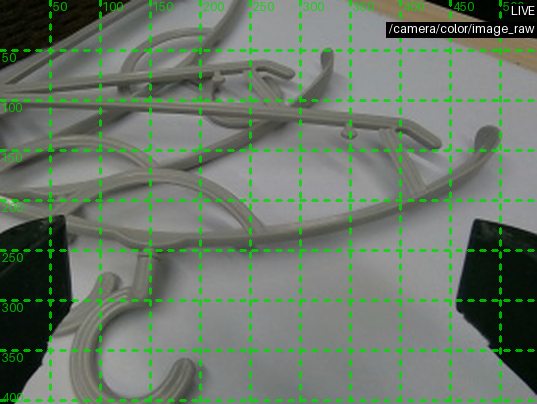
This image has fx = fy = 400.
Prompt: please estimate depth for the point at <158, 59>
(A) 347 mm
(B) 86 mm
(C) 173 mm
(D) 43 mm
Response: (A) 347 mm

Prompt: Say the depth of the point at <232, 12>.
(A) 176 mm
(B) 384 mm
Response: (B) 384 mm

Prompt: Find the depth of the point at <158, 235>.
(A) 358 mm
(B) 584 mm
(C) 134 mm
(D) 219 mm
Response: (D) 219 mm

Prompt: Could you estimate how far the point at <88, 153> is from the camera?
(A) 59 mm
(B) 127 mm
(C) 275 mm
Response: (C) 275 mm

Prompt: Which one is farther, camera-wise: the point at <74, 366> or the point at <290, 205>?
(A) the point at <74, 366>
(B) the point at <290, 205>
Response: (B) the point at <290, 205>

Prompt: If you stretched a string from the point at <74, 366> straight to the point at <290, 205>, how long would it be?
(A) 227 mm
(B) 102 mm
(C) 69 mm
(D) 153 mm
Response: (D) 153 mm

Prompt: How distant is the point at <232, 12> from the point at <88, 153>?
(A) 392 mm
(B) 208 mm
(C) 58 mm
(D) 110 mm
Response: (B) 208 mm

